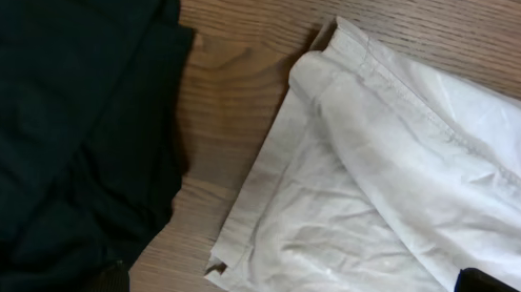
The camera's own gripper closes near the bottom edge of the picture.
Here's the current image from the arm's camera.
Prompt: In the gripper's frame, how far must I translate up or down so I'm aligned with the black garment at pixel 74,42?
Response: 0.040 metres up.

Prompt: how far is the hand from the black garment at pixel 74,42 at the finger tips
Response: 0.256 metres.

